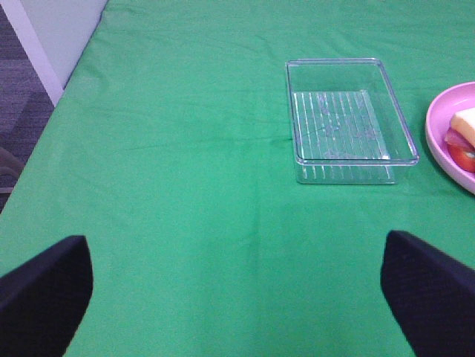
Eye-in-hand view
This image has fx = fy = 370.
> Relative to my fingertips, how far to the side is the white bread slice?
Right by 276 millimetres
> find the forward offset of the white bread slice from the fingertips along the gripper's pointing direction
325 millimetres
